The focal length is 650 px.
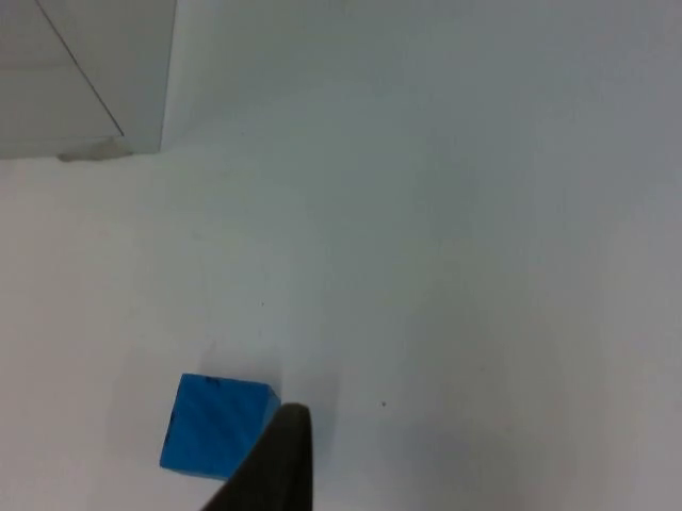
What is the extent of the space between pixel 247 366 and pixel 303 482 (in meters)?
0.31

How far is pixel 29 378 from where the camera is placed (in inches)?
16.10

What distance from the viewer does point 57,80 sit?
38.8 centimetres

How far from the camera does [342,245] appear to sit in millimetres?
433

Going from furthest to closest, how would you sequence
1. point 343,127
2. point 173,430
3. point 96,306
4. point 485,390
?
1. point 343,127
2. point 96,306
3. point 485,390
4. point 173,430

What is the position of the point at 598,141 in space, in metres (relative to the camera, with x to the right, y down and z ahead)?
(0.179, -0.092, 0.453)

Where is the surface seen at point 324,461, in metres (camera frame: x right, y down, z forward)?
(-0.009, 0.109, 0.380)

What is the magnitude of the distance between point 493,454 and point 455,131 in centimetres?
22.3

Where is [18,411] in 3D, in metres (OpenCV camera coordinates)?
(-0.196, 0.084, 0.401)

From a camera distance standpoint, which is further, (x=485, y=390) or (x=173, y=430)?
(x=485, y=390)

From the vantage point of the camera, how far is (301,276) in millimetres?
426

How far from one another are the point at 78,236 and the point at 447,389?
0.872ft

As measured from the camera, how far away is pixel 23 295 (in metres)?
0.43

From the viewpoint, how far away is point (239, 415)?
34.4 centimetres

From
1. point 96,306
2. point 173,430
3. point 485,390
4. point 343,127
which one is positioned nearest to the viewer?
point 173,430

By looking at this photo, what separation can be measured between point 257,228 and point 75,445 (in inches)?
6.90

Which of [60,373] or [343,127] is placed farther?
[343,127]

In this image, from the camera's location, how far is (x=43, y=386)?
0.41m

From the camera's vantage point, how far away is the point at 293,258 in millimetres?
431

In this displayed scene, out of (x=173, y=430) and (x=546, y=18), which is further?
(x=546, y=18)

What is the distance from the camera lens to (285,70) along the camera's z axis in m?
0.49

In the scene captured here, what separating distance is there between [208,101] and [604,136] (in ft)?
0.93

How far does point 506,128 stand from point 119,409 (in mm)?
319
